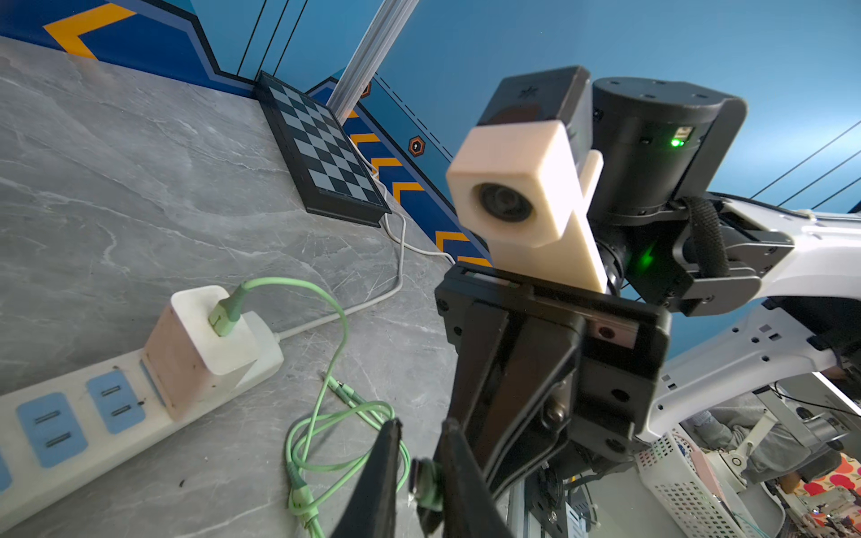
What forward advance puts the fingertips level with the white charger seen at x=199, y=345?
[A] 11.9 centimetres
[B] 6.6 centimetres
[B] 6.6 centimetres
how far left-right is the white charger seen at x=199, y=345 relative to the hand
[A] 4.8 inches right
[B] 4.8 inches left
[B] 4.8 inches left
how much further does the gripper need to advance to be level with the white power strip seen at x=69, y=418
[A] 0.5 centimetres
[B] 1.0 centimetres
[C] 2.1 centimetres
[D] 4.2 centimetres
[D] 4.2 centimetres
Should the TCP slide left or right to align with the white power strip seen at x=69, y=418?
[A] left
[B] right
[A] left
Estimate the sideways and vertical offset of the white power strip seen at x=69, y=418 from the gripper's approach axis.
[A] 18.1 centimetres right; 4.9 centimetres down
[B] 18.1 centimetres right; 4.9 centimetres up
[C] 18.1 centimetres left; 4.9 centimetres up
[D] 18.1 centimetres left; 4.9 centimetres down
[D] 18.1 centimetres left; 4.9 centimetres down
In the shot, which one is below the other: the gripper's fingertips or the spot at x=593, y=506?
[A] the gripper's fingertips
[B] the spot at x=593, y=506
[B] the spot at x=593, y=506
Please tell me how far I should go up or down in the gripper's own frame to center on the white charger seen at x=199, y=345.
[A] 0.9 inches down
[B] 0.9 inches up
[A] 0.9 inches down
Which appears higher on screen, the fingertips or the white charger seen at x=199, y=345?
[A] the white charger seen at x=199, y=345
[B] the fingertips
[A] the white charger seen at x=199, y=345
